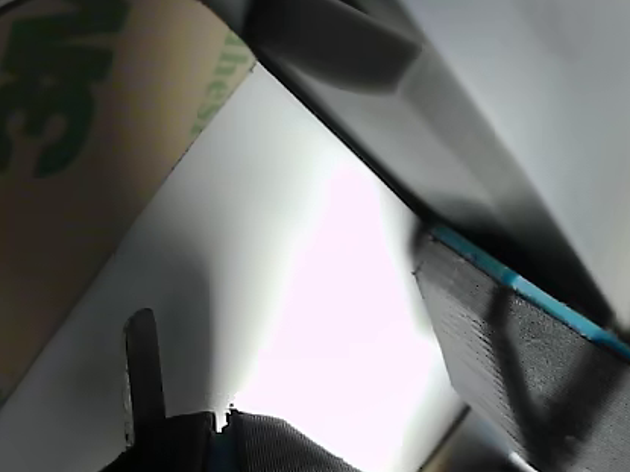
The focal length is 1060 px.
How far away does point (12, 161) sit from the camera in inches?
3.74

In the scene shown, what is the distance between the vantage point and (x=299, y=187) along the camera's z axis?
12.9 centimetres

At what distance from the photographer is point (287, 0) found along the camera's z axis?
0.12 meters

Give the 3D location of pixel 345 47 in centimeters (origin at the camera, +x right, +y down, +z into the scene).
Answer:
(0.3, -2.0, 11.1)

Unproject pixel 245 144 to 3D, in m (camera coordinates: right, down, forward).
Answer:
(-0.008, -0.010, 0.118)

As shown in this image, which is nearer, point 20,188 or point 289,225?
point 20,188

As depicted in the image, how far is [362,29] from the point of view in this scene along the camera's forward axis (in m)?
0.11

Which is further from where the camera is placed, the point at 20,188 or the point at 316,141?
the point at 316,141

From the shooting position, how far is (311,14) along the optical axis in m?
0.12

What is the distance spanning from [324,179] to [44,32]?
0.163 ft

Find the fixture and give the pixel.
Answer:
[316,8]

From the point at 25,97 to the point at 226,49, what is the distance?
0.02m

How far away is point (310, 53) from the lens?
0.11m

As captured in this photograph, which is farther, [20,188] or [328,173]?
[328,173]

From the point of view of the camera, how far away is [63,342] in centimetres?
11.4

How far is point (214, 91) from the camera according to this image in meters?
0.11
